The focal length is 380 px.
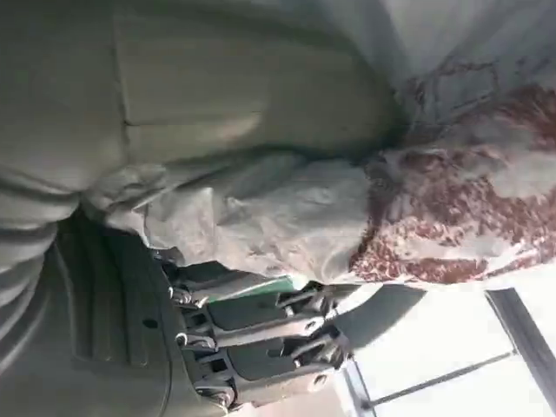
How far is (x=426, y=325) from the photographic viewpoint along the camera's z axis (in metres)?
3.08

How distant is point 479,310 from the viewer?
2803 mm

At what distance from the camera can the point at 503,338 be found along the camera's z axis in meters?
2.65

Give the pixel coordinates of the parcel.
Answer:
(501, 175)

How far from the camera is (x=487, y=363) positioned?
105.18 inches

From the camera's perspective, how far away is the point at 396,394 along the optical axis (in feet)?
10.37

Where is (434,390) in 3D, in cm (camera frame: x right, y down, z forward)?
(128.8, 149.8, 295.1)

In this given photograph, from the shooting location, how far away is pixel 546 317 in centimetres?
253.2

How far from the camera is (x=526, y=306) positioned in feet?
8.62

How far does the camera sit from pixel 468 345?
2822 mm
